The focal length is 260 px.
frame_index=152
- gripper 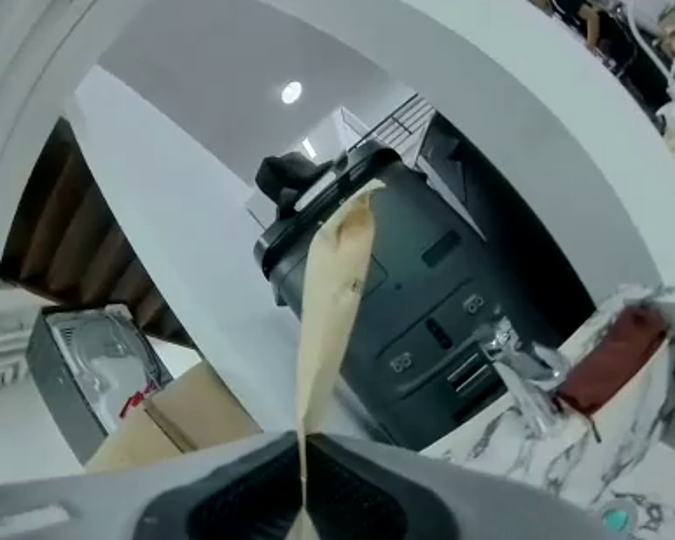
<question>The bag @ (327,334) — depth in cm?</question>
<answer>~9.6cm</answer>
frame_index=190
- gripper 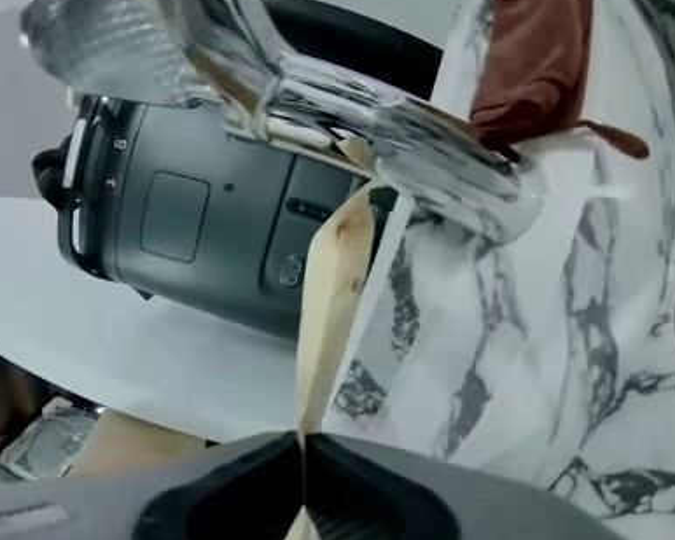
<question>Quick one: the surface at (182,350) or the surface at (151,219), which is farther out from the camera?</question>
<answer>the surface at (182,350)</answer>
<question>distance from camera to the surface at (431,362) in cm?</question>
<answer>~16.0cm</answer>
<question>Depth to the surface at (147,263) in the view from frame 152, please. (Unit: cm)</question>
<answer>~67.8cm</answer>
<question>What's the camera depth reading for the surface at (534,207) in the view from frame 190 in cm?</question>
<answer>~11.5cm</answer>
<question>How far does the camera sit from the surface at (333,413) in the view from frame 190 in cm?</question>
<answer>~18.6cm</answer>
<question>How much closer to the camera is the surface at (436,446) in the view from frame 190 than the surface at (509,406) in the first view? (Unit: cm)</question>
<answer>16.9cm</answer>
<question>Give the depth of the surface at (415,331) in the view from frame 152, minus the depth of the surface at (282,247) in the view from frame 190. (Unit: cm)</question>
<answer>15.7cm</answer>
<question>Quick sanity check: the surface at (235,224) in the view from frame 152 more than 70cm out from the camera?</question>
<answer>yes</answer>
